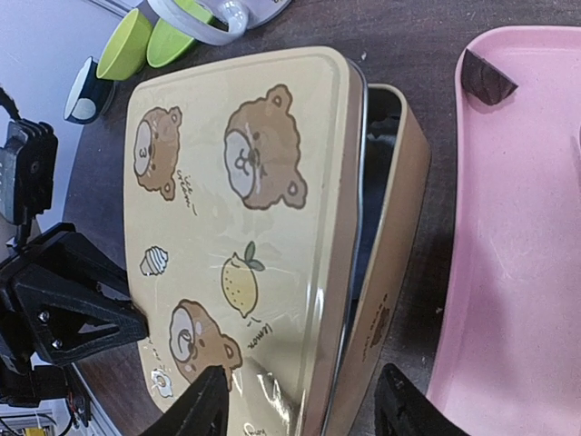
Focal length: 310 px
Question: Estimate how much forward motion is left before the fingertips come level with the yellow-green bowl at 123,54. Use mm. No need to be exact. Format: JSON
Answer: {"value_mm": 309}

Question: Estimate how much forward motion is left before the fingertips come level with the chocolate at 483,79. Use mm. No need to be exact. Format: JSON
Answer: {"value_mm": 60}

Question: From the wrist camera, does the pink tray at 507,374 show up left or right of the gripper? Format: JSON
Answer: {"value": "right"}

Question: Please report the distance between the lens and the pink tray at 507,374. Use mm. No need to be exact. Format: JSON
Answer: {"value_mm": 101}

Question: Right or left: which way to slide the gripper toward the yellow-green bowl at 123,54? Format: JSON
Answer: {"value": "left"}

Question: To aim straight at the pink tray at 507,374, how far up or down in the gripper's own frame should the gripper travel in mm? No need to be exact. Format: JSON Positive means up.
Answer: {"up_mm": -18}

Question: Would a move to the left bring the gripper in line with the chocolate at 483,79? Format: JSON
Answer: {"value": false}

